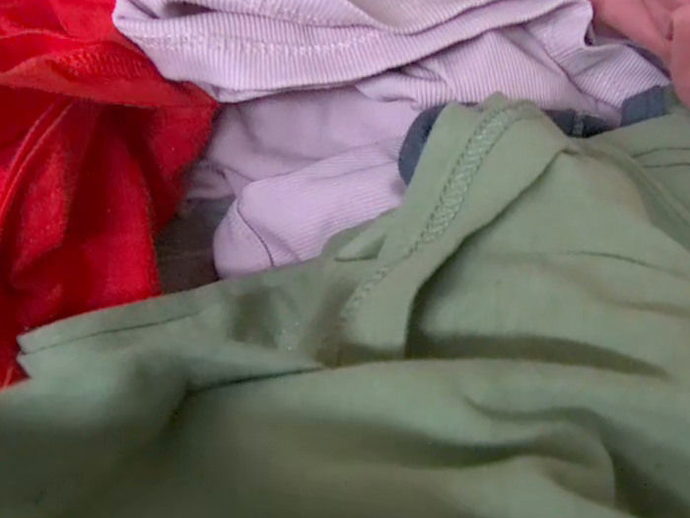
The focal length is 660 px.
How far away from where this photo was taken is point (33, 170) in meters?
0.213

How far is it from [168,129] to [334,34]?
7.2 cm

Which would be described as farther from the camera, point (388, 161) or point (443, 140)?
point (388, 161)

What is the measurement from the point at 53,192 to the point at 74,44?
41 millimetres

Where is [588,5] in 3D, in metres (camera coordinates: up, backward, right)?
(0.090, -0.234, 0.092)

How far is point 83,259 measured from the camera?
0.761ft

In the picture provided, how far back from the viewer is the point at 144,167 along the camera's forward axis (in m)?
0.255

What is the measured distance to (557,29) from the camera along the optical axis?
0.237m

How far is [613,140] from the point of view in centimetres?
21.5

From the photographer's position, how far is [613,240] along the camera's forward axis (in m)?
0.164

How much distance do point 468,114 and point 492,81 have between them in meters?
0.037

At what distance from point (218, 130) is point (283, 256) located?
0.209 ft

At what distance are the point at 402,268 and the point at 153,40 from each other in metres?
0.107

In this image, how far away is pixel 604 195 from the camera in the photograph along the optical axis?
0.172m

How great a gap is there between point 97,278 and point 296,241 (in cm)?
6.5

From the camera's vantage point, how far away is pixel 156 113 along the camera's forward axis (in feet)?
0.822

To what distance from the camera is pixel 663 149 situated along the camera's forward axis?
0.216 meters

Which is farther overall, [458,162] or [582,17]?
[582,17]

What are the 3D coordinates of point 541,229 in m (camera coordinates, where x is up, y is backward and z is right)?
(0.008, -0.175, 0.054)

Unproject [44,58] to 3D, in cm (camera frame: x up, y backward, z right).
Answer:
(5.3, -20.6, -8.1)
